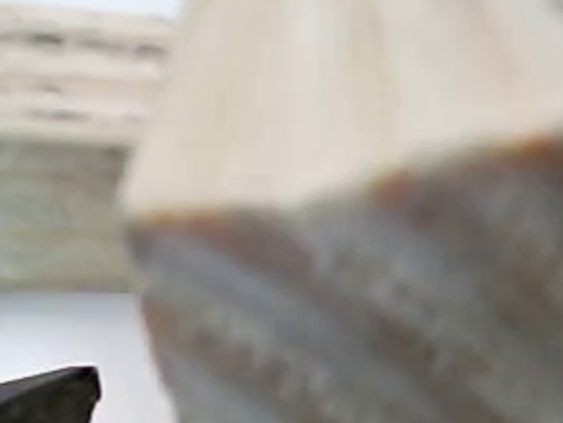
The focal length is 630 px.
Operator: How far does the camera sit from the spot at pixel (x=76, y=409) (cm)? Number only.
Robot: 8.6
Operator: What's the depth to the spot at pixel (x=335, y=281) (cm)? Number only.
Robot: 4.1
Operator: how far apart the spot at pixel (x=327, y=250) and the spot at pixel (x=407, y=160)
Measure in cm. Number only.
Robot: 0.7
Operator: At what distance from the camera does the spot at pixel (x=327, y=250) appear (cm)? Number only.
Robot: 4.0
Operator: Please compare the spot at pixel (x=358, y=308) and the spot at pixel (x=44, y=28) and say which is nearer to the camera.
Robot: spot at pixel (x=358, y=308)
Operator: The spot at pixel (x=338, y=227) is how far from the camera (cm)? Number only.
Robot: 3.9
